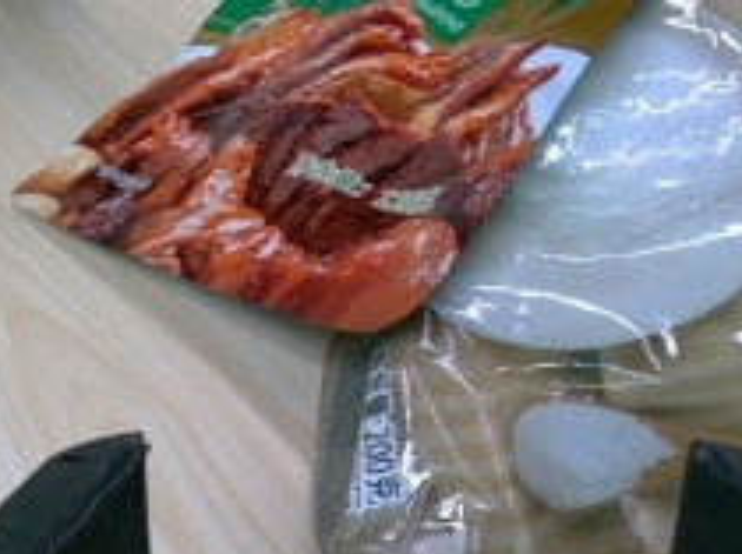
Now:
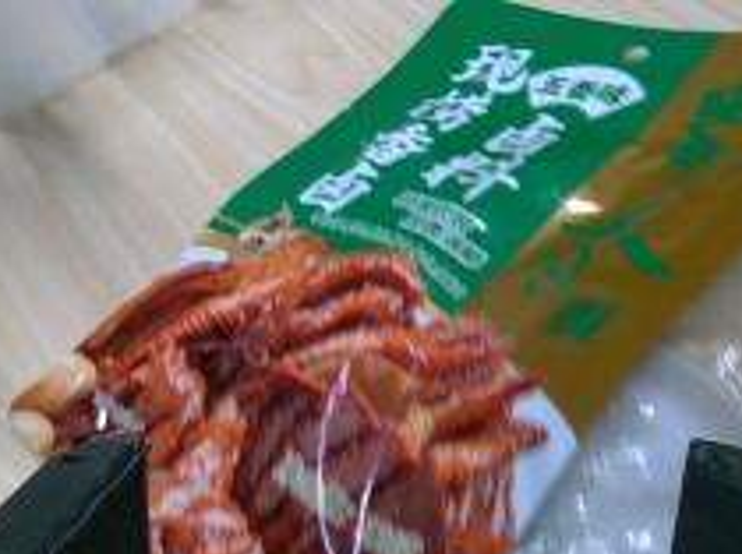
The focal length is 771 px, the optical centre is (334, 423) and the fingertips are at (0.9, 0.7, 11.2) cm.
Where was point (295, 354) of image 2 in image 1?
[299, 89]
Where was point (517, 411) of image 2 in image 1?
[525, 67]
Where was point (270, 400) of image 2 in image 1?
[278, 124]
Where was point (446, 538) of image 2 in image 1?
[466, 169]
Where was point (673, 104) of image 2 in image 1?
out of view
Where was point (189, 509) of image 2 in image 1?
[202, 227]
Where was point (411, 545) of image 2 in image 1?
[430, 192]
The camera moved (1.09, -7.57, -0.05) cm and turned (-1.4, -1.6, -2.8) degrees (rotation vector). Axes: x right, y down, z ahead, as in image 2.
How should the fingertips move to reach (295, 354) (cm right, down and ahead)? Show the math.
Match in image 1: (299, 89)
Lens distortion: small
Corrected for the turn = (299, 89) rotated by (1.4, 1.6, 2.8) degrees = (337, 66)
Shift in y = 66 - 354 = -288 px
Pixels from centre = 66 - 423 = -357 px
Depth = (focal length · move down - pixels from centre · move ahead) / shift = (771 · (-7.57) - (-357) · (-0.05)) / (-288) = (-5836.47 - 17.85) / (-288) = -5854.32 / (-288) = 20.3 cm
Right of the camera = (x - centre x) · depth / focal length = (295 - 334) · 20.3 / 771 = -1.0 cm
Down from the camera = (y - centre y) · depth / focal length = (354 - 423) · 20.3 / 771 = -1.8 cm
Offset = (right, down, depth) - fingertips = (-1.0, -1.8, 20.3) - (0.9, 0.7, 11.2) = (-1.9, -2.5, 9.1) cm
Between the fingers? no
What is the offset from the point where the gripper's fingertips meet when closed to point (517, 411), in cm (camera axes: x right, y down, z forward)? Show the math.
Match in image 1: (525, 67)
Lens distortion: small
Corrected for the turn = (525, 67) rotated by (1.4, 1.6, 2.8) degrees = (568, 52)
Shift in y = 52 - 411 = -359 px
Pixels from centre = 52 - 423 = -371 px
Depth = (focal length · move down - pixels from centre · move ahead) / shift = (771 · (-7.57) - (-371) · (-0.05)) / (-359) = (-5836.47 - 18.55) / (-359) = -5855.02 / (-359) = 16.3 cm
Right of the camera = (x - centre x) · depth / focal length = (517 - 334) · 16.3 / 771 = 3.9 cm
Down from the camera = (y - centre y) · depth / focal length = (411 - 423) · 16.3 / 771 = -0.3 cm
Offset = (right, down, depth) - fingertips = (3.9, -0.3, 16.3) - (0.9, 0.7, 11.2) = (3.0, -1.0, 5.1) cm
Between the fingers? no
